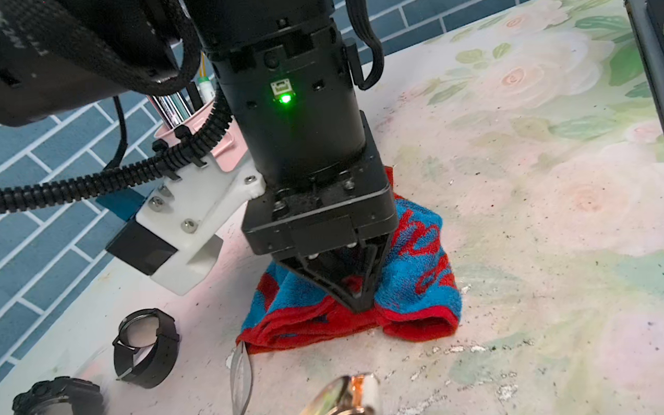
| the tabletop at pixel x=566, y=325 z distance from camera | 6.5 inches |
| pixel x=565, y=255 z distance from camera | 7.6 inches |
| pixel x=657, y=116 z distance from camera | 9.0 inches |
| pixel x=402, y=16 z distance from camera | 24.8 inches |
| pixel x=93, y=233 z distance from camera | 24.8 inches |
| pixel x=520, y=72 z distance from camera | 14.1 inches |
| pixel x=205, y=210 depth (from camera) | 7.6 inches |
